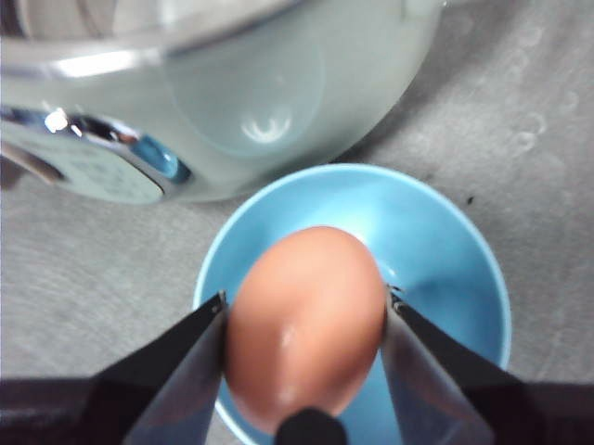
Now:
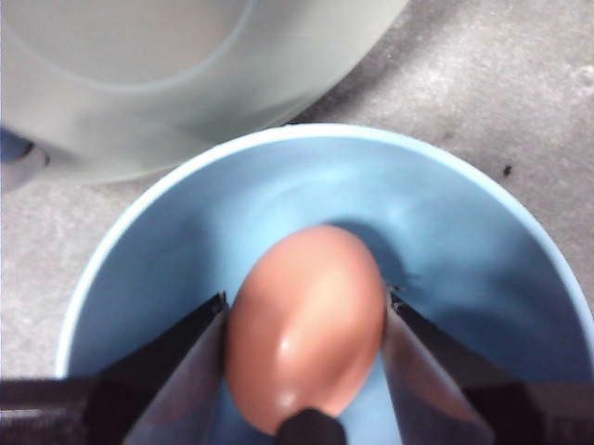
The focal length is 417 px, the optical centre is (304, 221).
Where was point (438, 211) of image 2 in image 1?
[419, 219]
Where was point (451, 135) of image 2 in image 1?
[432, 176]
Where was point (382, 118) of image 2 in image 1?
[386, 163]
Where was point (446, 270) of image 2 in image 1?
[426, 259]
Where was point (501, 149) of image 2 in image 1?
[466, 186]
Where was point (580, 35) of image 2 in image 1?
[520, 111]
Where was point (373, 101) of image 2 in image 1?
[379, 152]
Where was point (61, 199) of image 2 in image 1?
[165, 214]
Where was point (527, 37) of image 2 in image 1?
[483, 112]
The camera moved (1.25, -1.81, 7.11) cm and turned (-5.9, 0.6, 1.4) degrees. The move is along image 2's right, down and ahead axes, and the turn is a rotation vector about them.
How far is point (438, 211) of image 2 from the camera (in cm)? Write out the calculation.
Same point in image 1: (419, 219)
Lens distortion: small
With the camera's turn undone = (419, 219) rotated by (5.9, -0.6, -1.4) degrees = (414, 173)
Disparity in y = 173 - 211 = -38 px
Pixels from centre = 173 - 221 = -48 px
Depth = (focal length · move down - pixels from centre · move ahead) / disparity = (417 · (-1.81) - (-48) · 7.11) / (-38) = (-754.77 - (-341.28)) / (-38) = -413.49 / (-38) = 10.9 cm
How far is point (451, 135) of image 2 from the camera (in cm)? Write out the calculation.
Same point in image 1: (432, 176)
Lens distortion: small
With the camera's turn undone = (432, 176) rotated by (5.9, -0.6, -1.4) degrees = (428, 129)
Disparity in x = 428 - 451 = -23 px
Pixels from centre = 428 - 304 = 124 px
Depth = (focal length · move right - pixels from centre · move ahead) / disparity = (417 · 1.25 - 124 · 7.11) / (-23) = (521.25 - 881.64) / (-23) = -360.39 / (-23) = 15.7 cm
